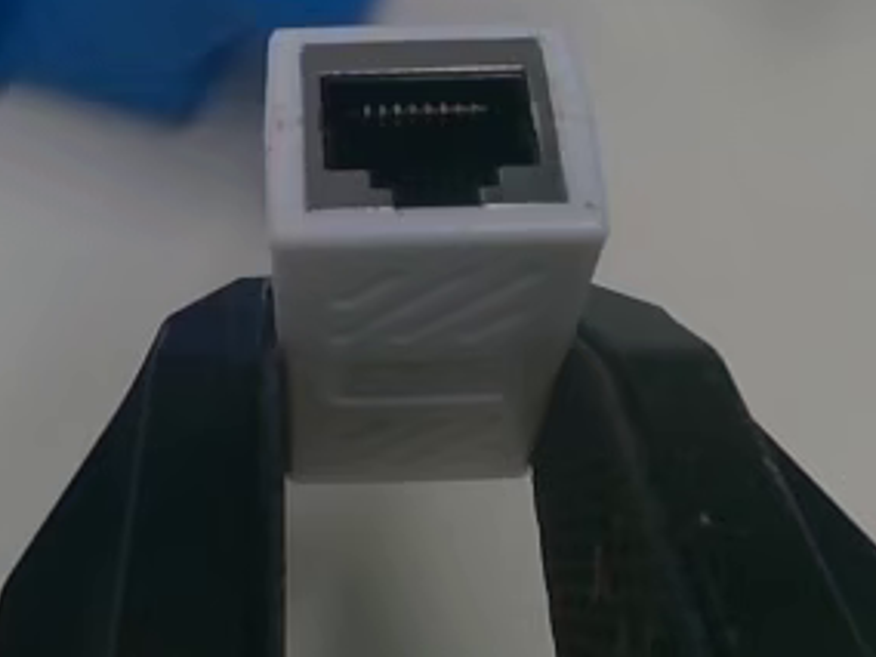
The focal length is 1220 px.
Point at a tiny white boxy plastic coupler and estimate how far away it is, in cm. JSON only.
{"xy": [430, 248], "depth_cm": 7.7}
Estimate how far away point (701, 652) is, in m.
0.060
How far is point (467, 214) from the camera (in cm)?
7.7
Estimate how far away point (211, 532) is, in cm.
6.6
